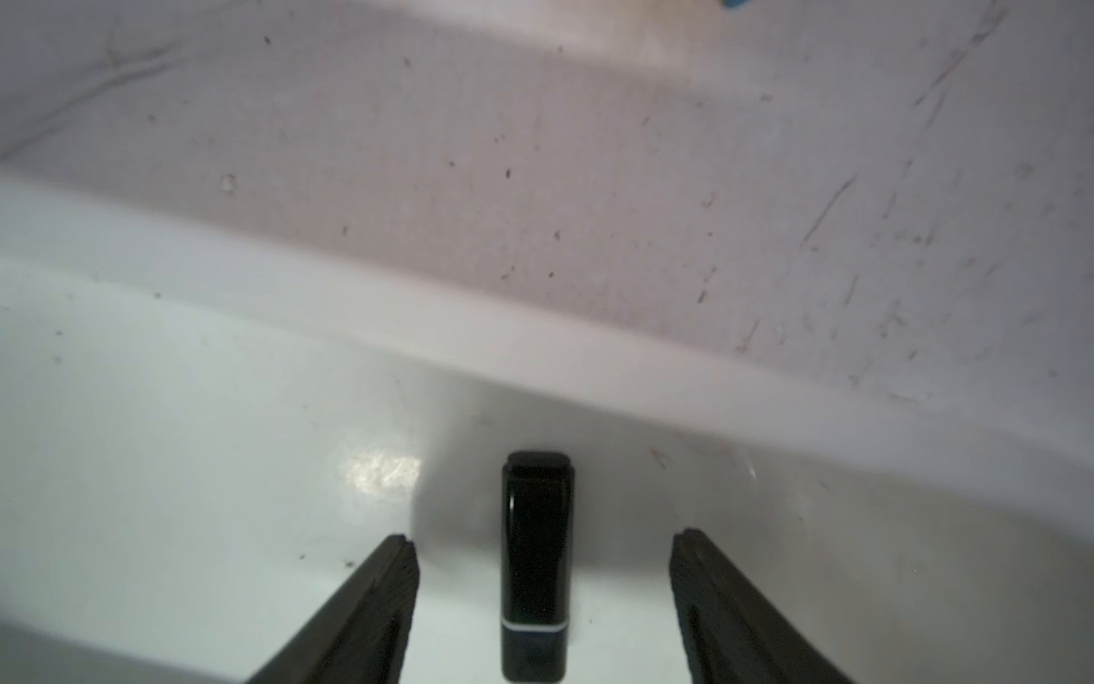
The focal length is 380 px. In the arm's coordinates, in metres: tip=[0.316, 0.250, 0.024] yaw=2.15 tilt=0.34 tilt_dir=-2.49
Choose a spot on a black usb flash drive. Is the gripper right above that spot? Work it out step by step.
Black usb flash drive: pixel (535, 562)
Where the gripper would land: (543, 554)
Error right in the image ~ -0.001 m
Error up in the image ~ -0.002 m
Image right, in the arm's axes = (cos(yaw), sin(yaw)) = (cos(2.15), sin(2.15)) = (-0.547, 0.837)
Image up, in the arm's axes = (-sin(yaw), cos(yaw)) = (-0.837, -0.547)
Move = error right * image right + error up * image up = -0.001 * (-0.547, 0.837) + (-0.002) * (-0.837, -0.547) = (0.002, 0.000) m
New position = tip + move = (0.316, 0.250) + (0.002, 0.000) = (0.318, 0.250) m
Length of the move = sqrt(0.002**2 + 0.000**2) = 0.002 m
Lined up (within 0.02 m)? 0.002 < 0.02, so yes
